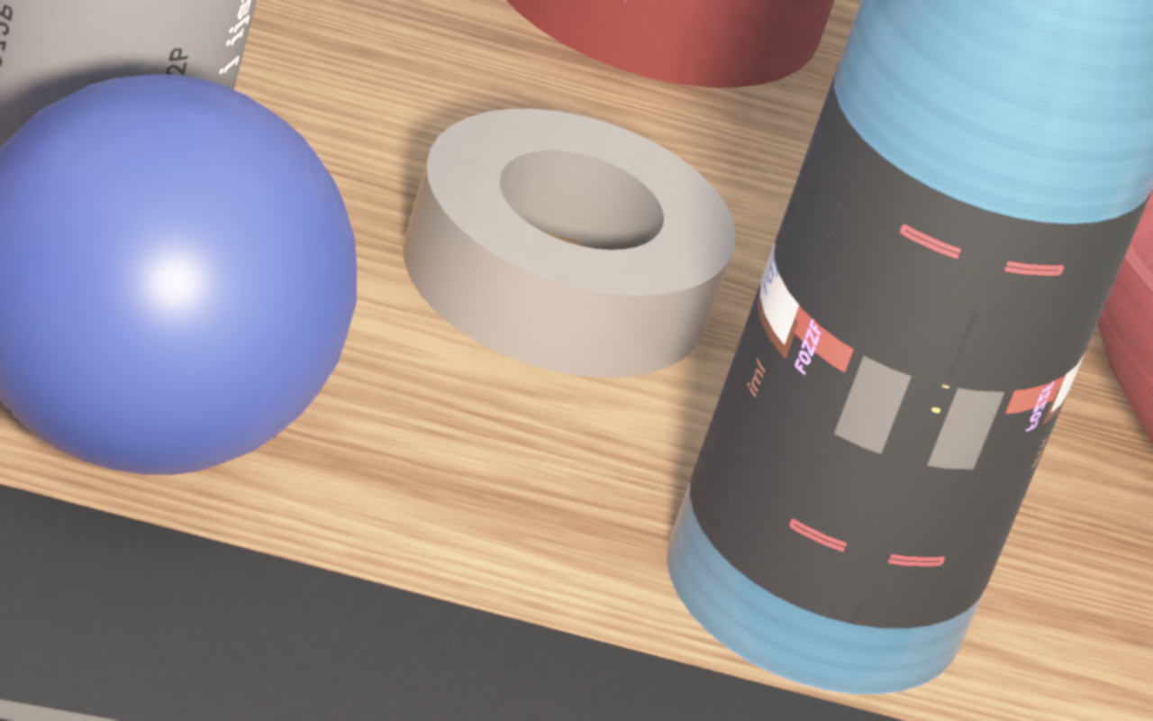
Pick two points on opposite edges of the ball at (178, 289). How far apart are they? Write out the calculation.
True size ≈ 6.6 cm
Endpoints: (178, 75), (178, 474)
Size in the image = 474 - 75 = 399 px
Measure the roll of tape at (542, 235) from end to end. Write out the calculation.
True size ≈ 5.9 cm
Endpoints: (416, 199), (720, 287)
Size in the image = √((720 - 416)² + (287 - 199)²) = 316 px
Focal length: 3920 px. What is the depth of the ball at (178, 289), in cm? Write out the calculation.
Distance = focal length · true size / size in the image = 3920 · 6.6 / 399 = 64.8 cm
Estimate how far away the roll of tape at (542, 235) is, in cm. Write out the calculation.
Distance = focal length · true size / size in the image = 3920 · 5.9 / 316 = 73.2 cm
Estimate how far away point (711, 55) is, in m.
0.816
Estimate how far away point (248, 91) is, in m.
0.772
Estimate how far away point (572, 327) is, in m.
0.717
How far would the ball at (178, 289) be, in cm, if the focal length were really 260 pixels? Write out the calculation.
Distance = focal length · true size / size in the image = 260 · 6.6 / 399 = 4.3 cm
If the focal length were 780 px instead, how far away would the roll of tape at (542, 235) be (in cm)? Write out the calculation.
Distance = focal length · true size / size in the image = 780 · 5.9 / 316 = 14.6 cm
